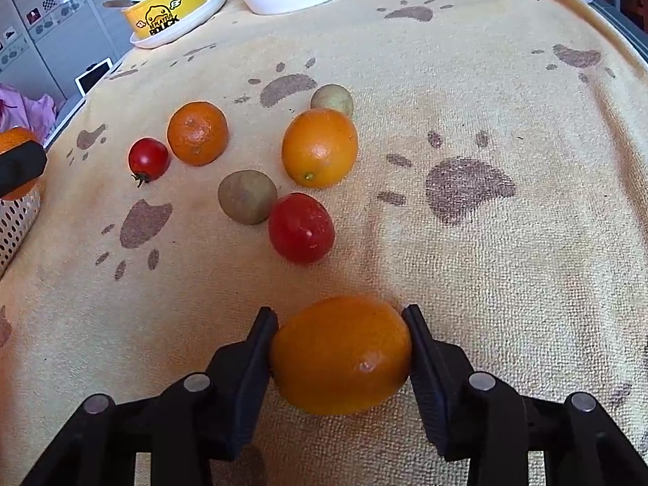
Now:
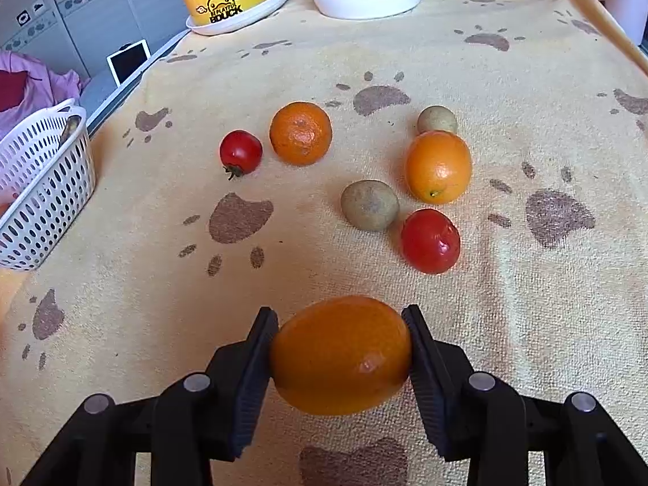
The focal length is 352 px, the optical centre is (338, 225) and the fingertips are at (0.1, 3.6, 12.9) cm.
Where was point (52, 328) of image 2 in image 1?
[3, 340]
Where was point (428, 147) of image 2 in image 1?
[302, 128]
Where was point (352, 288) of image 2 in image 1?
[229, 284]
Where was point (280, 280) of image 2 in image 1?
[170, 280]
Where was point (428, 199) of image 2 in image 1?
[304, 183]
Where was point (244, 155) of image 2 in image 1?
[148, 161]
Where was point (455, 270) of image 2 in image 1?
[334, 257]
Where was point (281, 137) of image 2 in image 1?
[174, 138]
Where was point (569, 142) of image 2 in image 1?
[490, 103]
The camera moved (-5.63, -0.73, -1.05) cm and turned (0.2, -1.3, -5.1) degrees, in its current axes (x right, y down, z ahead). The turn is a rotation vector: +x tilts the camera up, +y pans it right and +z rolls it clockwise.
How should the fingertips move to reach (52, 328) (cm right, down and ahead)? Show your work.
In image 1: (3, 340)
Lens distortion: too large to triangulate
Depth by eye ≈ 17.7 cm
Right of the camera ≈ -20.0 cm
Down from the camera ≈ 7.2 cm
Offset = (right, down, depth) - fingertips = (-20.0, 7.2, 17.7) - (0.1, 3.6, 12.9) = (-20.1, 3.6, 4.8) cm
Between the fingers? no
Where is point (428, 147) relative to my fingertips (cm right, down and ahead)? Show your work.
In image 1: (302, 128)
Lens distortion: small
Without the rotation = (302, 128) rotated by (-0.2, 1.3, 5.1) degrees = (319, 127)
Disparity in x = 319 - 428 = -109 px
Pixels from centre = 319 - 338 = -19 px
Depth = (focal length · move right - pixels from centre · move ahead) / disparity = (352 · (-5.63) - (-19) · (-1.05)) / (-109) = (-1981.76 - 19.95) / (-109) = -2001.71 / (-109) = 18.4 cm
Right of the camera ≈ 4.9 cm
Down from the camera ≈ -4.2 cm
Offset = (right, down, depth) - fingertips = (4.9, -4.2, 18.4) - (0.1, 3.6, 12.9) = (4.8, -7.8, 5.5) cm
Between the fingers? no
